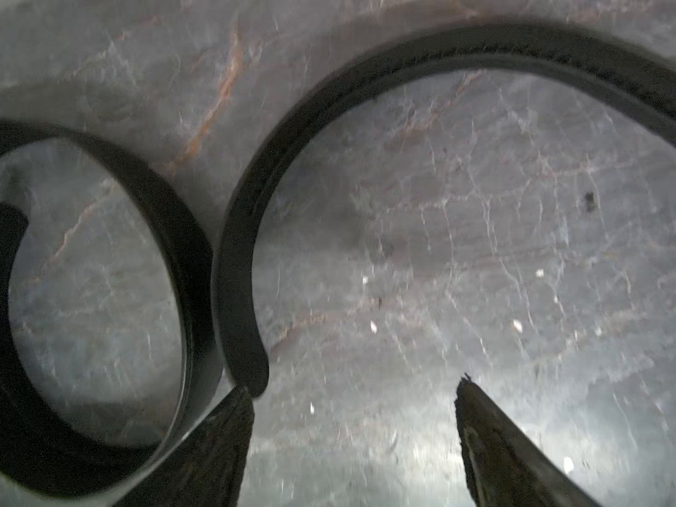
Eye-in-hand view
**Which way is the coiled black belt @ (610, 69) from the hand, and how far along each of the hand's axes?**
11.0 centimeters right, 9.6 centimeters up, 7.8 centimeters forward

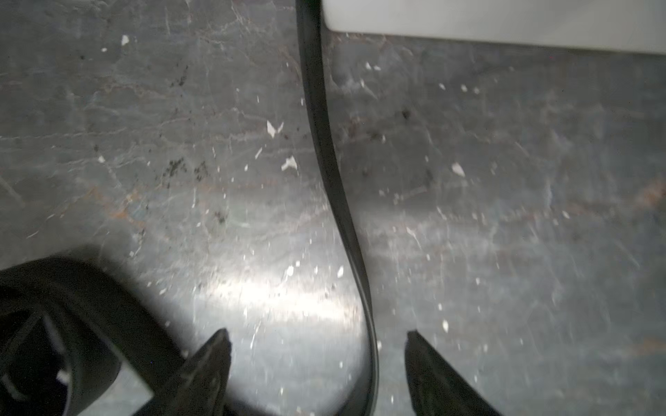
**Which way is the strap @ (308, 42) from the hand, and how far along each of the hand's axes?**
1.0 centimeters left, 10.9 centimeters up, 11.0 centimeters forward

